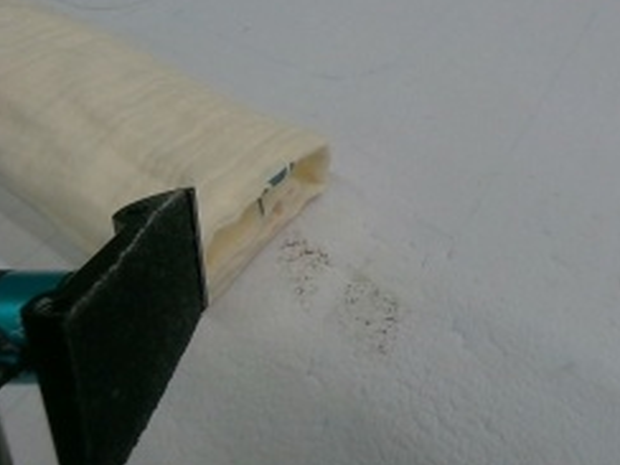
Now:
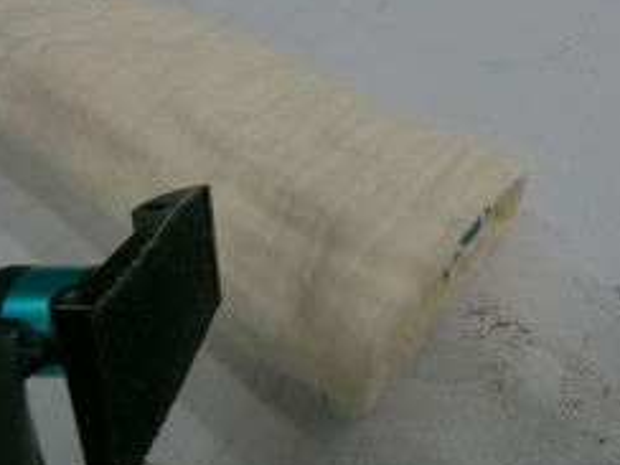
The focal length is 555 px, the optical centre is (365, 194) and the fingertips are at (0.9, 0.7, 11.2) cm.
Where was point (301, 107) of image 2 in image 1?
[170, 98]
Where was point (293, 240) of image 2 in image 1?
[154, 184]
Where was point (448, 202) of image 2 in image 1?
[265, 157]
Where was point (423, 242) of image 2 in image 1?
[243, 181]
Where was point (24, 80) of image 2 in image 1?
out of view
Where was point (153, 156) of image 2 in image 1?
[52, 129]
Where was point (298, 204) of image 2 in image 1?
[161, 162]
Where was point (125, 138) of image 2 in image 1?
[30, 116]
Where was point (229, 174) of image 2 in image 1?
[112, 142]
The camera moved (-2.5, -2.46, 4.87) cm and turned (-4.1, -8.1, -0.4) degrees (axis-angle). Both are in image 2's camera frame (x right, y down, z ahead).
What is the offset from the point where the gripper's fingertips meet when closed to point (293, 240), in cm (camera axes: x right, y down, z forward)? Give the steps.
Match in image 1: (154, 184)
Lens distortion: small
Without the rotation = (154, 184) rotated by (4.1, 8.1, 0.4) degrees = (239, 144)
Disparity in y = 144 − 240 = -96 px
Pixels from centre = 144 − 194 = -50 px
Depth = (focal length × move down − pixels from centre × move ahead) ÷ disparity = (555 × (-2.46) − (-50) × 4.87) ÷ (-96) = (-1365.3 − (-243.5)) ÷ (-96) = -1121.8 ÷ (-96) = 11.7 cm
Right of the camera = (x − centre x) × depth ÷ focal length = (293 − 365) × 11.7 ÷ 555 = -1.5 cm
Down from the camera = (y − centre y) × depth ÷ focal length = (240 − 194) × 11.7 ÷ 555 = 1.0 cm
From the fingertips = (right, down, depth) − fingertips = (-1.5, 1.0, 11.7) − (0.9, 0.7, 11.2) = (-2.4, 0.3, 0.5) cm
Would closing now pinch that exact spot? maybe
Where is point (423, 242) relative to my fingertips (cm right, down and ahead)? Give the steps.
Match in image 1: (243, 181)
Lens distortion: small
Without the rotation = (243, 181) rotated by (4.1, 8.1, 0.4) degrees = (323, 141)
Disparity in y = 141 − 242 = -101 px
Pixels from centre = 141 − 194 = -53 px
Depth = (focal length × move down − pixels from centre × move ahead) ÷ disparity = (555 × (-2.46) − (-53) × 4.87) ÷ (-101) = (-1365.3 − (-258.11)) ÷ (-101) = -1107.19 ÷ (-101) = 11.0 cm
Right of the camera = (x − centre x) × depth ÷ focal length = (423 − 365) × 11.0 ÷ 555 = 1.1 cm
Down from the camera = (y − centre y) × depth ÷ focal length = (242 − 194) × 11.0 ÷ 555 = 1.0 cm
From the fingertips = (right, down, depth) − fingertips = (1.1, 1.0, 11.0) − (0.9, 0.7, 11.2) = (0.2, 0.3, -0.2) cm
Would closing now pinch that exact spot? yes
